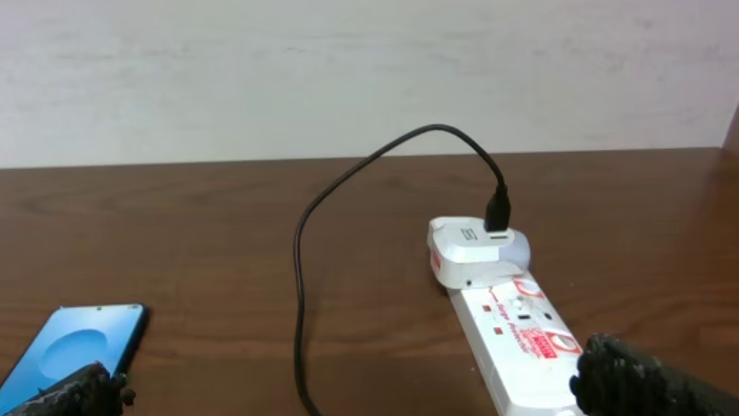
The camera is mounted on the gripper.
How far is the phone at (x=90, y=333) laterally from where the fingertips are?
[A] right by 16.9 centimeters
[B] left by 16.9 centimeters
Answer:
B
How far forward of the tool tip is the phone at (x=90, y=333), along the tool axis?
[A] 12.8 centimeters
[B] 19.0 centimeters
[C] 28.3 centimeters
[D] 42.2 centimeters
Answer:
B
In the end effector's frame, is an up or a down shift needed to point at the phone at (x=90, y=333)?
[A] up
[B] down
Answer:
B
